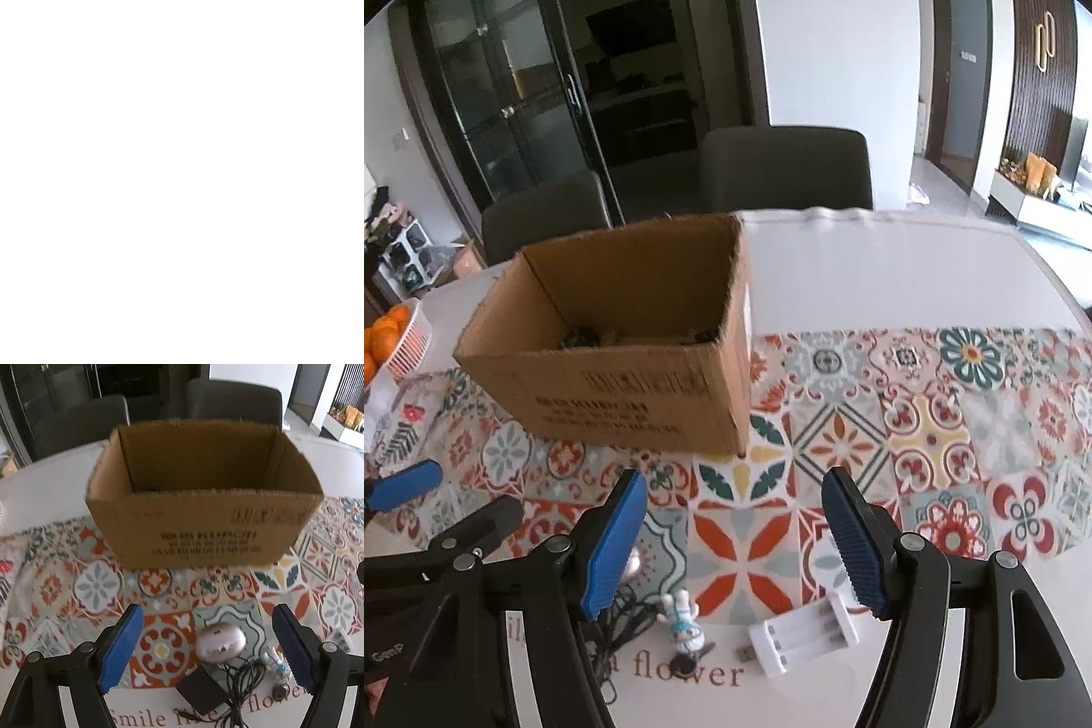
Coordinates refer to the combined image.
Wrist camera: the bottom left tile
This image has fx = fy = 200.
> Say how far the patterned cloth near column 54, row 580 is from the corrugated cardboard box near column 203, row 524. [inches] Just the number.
10.5
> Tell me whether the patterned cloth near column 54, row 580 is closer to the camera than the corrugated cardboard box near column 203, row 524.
No.
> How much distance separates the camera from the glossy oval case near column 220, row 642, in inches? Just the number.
8.2
